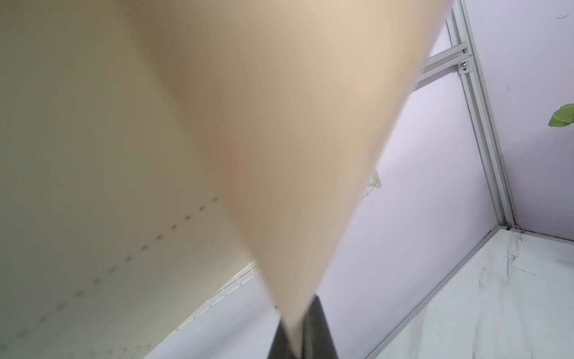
In this picture, how far from the camera is the spot at pixel (568, 215)? [metres]
Answer:
0.523 m, roughly.
I'd like to know the distance between the spot at pixel (385, 183) and the spot at pixel (571, 269). [metres]
Answer:
About 0.339 m apart.
Find which of the spot at pixel (318, 346) and the spot at pixel (444, 72) lies farther from the camera.
Answer:
the spot at pixel (444, 72)
Can you tell how far the spot at pixel (570, 183) is from the camera? [metres]
Answer:
I'd estimate 0.495 m.
Measure the straight-line distance from the spot at pixel (444, 72) to the spot at pixel (559, 291). [metres]
Answer:
Straight line: 0.409 m.
the depth at the spot at pixel (385, 183)? [metres]
Answer:
I'd estimate 0.499 m.
